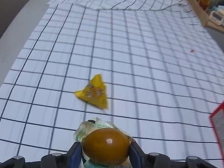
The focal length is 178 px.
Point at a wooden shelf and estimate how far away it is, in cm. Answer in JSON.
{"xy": [219, 28], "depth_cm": 73.8}
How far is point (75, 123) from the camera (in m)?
0.286
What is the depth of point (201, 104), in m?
0.376
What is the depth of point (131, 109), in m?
0.327
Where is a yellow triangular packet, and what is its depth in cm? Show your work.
Location: (94, 92)
Endpoints: (87, 84), (107, 108)
Apparent size = √((107 − 87)² + (108 − 84)²) = 31 px
Real size ≈ 5.4 cm
Distance = focal length × real size / apparent size = 178 × 5.4 / 31 = 31.0 cm
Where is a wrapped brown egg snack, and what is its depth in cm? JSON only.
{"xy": [106, 149], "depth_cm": 13.3}
